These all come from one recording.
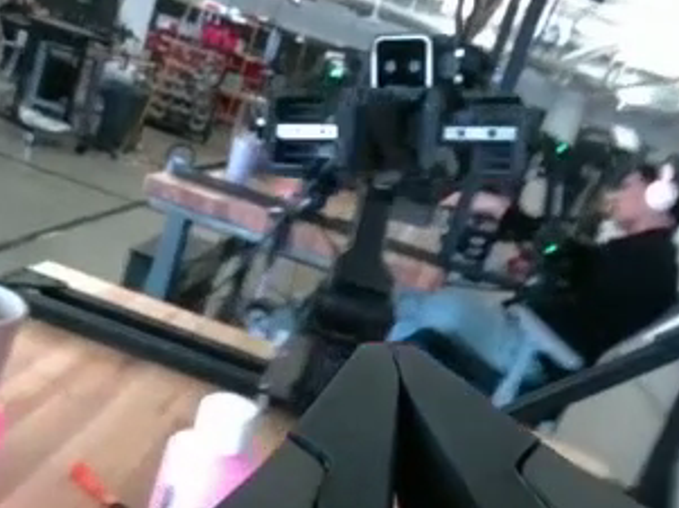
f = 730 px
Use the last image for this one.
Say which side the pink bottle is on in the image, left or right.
Left
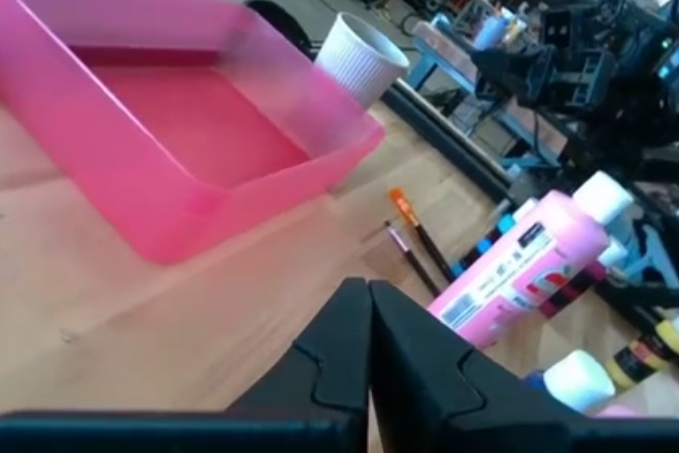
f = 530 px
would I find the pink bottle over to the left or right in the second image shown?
Right
